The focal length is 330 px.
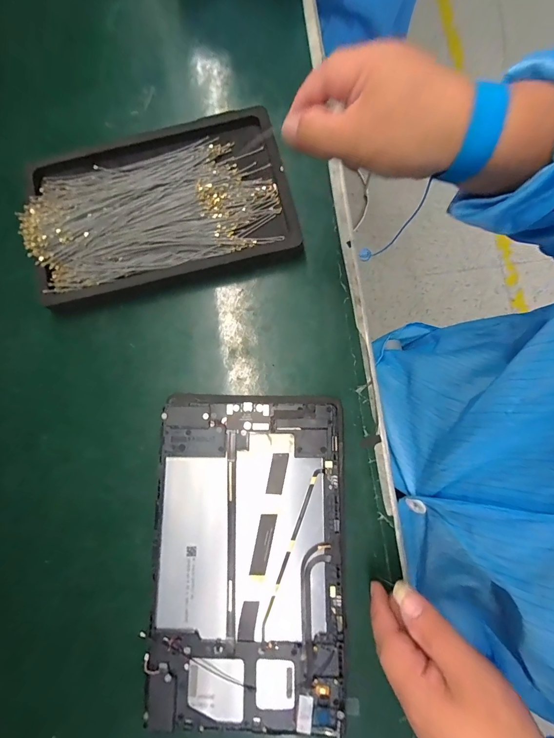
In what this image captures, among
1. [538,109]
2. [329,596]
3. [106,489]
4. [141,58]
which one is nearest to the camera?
[538,109]

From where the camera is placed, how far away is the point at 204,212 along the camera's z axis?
1.022 feet

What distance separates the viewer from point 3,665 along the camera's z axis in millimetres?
295

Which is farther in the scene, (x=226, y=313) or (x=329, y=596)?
(x=226, y=313)

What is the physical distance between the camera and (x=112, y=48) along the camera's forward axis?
1.237 ft

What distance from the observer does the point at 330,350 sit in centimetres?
31.2

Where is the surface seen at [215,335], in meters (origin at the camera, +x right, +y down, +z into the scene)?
(-0.059, -0.032, 0.319)

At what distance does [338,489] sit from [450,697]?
131 millimetres

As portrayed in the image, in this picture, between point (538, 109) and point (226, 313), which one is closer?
point (538, 109)

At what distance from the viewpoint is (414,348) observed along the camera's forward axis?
1.517 ft

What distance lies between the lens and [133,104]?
36.3cm

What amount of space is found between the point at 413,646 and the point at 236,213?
0.365 metres

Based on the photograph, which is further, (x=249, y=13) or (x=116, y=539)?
(x=249, y=13)

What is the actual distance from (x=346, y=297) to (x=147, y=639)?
13.01 inches

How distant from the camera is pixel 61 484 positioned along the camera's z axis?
295mm

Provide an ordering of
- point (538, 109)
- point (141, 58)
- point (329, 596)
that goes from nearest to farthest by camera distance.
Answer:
point (538, 109) → point (329, 596) → point (141, 58)

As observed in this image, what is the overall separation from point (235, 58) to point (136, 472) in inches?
19.70

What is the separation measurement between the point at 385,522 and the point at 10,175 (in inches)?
19.85

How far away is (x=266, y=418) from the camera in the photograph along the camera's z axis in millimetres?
283

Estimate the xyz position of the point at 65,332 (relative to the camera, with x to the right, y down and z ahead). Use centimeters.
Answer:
(-20.0, -3.5, 31.3)

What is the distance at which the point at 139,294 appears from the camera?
322 mm

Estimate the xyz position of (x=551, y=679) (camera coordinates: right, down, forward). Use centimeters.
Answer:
(15.9, 18.0, 19.2)

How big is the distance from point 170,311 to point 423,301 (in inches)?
40.08
